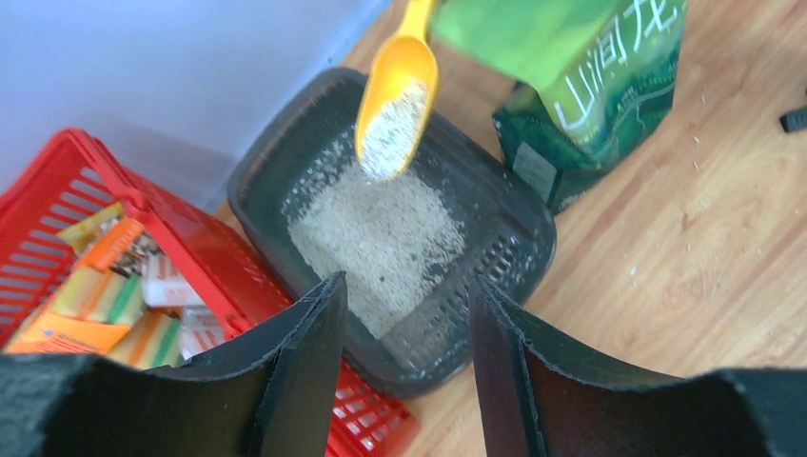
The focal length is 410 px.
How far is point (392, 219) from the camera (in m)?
0.53
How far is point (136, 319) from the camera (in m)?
0.42
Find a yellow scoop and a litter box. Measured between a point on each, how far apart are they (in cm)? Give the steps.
Yellow scoop: at (404, 64), depth ~ 34.6 cm
Litter box: at (478, 204), depth ~ 49.5 cm
Gap across the image ~ 13.8 cm
Depth gap = 49.5 - 34.6 = 14.9 cm
Straight-line distance = sqrt(gap across the image**2 + depth gap**2) = sqrt(13.8**2 + 14.9**2) = 20.3 cm
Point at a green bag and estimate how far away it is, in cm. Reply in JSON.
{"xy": [589, 49], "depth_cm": 29.4}
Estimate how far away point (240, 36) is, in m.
0.53
